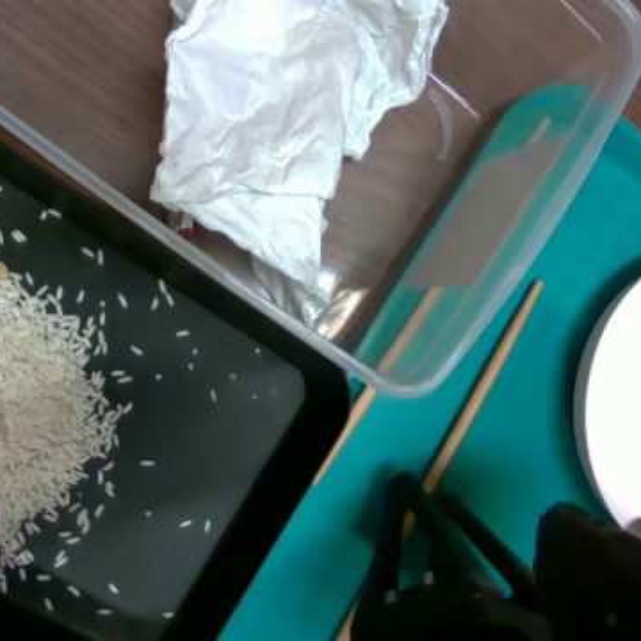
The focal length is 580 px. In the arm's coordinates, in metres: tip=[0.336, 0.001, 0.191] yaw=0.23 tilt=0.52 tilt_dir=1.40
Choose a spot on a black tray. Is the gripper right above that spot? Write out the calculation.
Black tray: at (235, 447)
Where the gripper would land: (178, 395)
Offset right in the image ~ 0.029 m
Offset up in the image ~ -0.026 m
Image right, in the arm's axes = (cos(yaw), sin(yaw)) = (cos(0.23), sin(0.23)) = (0.974, 0.228)
Image up, in the arm's axes = (-sin(yaw), cos(yaw)) = (-0.228, 0.974)
Move = offset right * image right + offset up * image up = 0.029 * (0.974, 0.228) + (-0.026) * (-0.228, 0.974) = (0.034, -0.019) m
Goal = tip + move = (0.336, 0.001) + (0.034, -0.019) = (0.370, -0.018) m
Length of the move = sqrt(0.034**2 + (-0.019)**2) = 0.039 m
Lined up (within 0.02 m)? 0.039 >= 0.02, so no
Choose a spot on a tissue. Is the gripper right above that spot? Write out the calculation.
Tissue: at (291, 70)
Where the gripper would land: (178, 395)
Offset right in the image ~ 0.042 m
Offset up in the image ~ 0.146 m
Image right, in the arm's axes = (cos(yaw), sin(yaw)) = (cos(0.23), sin(0.23)) = (0.974, 0.228)
Image up, in the arm's axes = (-sin(yaw), cos(yaw)) = (-0.228, 0.974)
Move = offset right * image right + offset up * image up = 0.042 * (0.974, 0.228) + 0.146 * (-0.228, 0.974) = (0.008, 0.152) m
Goal = tip + move = (0.336, 0.001) + (0.008, 0.152) = (0.344, 0.153) m
Length of the move = sqrt(0.008**2 + 0.152**2) = 0.152 m
Lined up (within 0.02 m)? 0.152 >= 0.02, so no
